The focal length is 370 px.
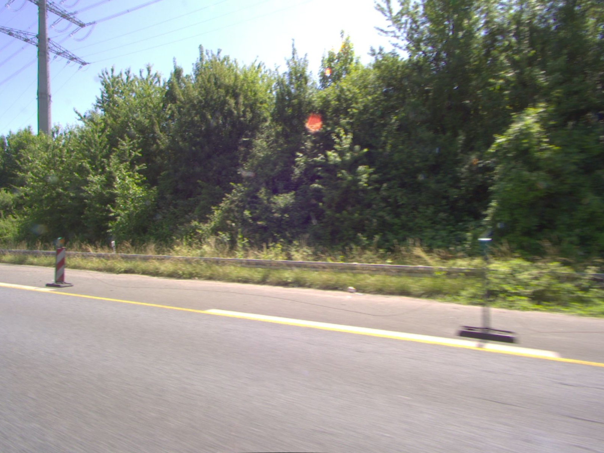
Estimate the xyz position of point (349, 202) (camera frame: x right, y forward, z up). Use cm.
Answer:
(199, 1595, 99)

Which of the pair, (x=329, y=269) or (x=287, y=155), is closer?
(x=329, y=269)

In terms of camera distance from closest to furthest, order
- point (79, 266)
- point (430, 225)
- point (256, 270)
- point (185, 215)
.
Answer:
point (256, 270)
point (430, 225)
point (79, 266)
point (185, 215)

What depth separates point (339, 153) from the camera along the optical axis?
15.6 meters

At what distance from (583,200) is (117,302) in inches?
522

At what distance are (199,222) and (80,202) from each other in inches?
457

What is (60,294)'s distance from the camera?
9529 millimetres

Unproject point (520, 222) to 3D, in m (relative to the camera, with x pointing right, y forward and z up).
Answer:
(6.51, 11.46, 0.11)

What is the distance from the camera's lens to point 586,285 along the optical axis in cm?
858

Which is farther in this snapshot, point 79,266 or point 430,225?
point 79,266

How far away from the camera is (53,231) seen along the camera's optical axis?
25939 mm

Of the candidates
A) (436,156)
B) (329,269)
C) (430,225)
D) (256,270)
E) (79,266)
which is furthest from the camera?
(79,266)

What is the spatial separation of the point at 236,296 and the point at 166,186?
49.6 ft

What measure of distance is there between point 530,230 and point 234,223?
11526 millimetres

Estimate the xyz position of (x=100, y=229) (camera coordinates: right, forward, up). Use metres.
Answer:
(-13.75, 24.55, -0.20)

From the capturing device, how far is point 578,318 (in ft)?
24.6

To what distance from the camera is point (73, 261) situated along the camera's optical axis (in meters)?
18.2

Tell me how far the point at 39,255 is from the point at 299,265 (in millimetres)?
17156

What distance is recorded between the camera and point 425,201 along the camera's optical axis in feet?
47.1

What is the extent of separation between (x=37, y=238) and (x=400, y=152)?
2803 cm

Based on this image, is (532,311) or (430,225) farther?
(430,225)

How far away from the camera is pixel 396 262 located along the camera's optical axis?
496 inches

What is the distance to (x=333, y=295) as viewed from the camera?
1011 centimetres
